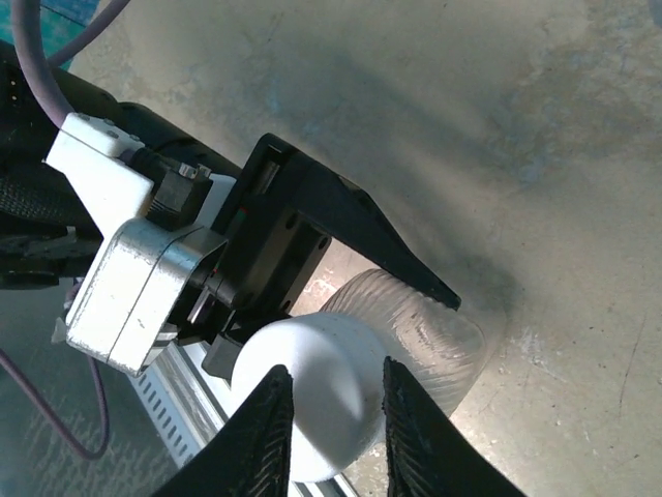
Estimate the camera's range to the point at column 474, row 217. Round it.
0.28 meters.

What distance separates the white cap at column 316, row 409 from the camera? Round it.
0.10 meters.

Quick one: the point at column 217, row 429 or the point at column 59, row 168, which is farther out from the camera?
The point at column 217, row 429.

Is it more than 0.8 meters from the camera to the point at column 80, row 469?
No.

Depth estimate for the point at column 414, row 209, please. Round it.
0.30 meters.

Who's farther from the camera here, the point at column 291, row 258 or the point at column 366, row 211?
The point at column 291, row 258.

